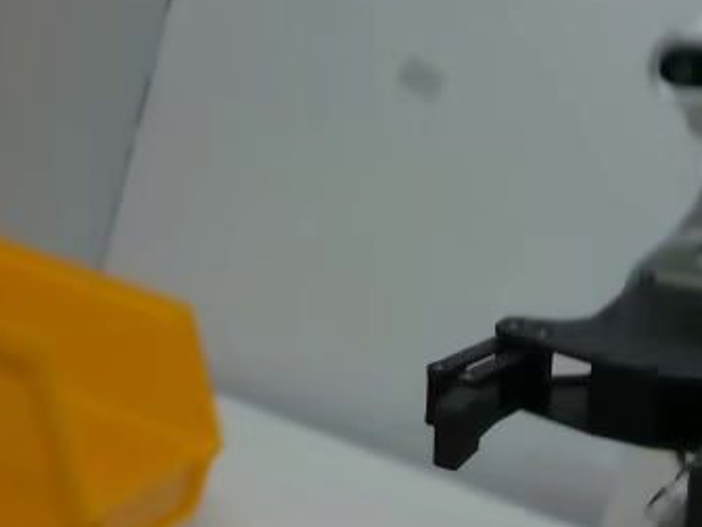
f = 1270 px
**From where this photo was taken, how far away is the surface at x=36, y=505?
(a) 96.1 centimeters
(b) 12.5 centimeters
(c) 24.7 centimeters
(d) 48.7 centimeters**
d

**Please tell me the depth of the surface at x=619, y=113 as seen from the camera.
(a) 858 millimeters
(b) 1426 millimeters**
a

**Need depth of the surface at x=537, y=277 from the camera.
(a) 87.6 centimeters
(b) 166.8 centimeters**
a

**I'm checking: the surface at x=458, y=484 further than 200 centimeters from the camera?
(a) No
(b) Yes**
a

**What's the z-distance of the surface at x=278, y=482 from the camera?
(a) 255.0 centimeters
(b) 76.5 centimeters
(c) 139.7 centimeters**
b

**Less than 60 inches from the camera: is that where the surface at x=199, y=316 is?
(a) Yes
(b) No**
a

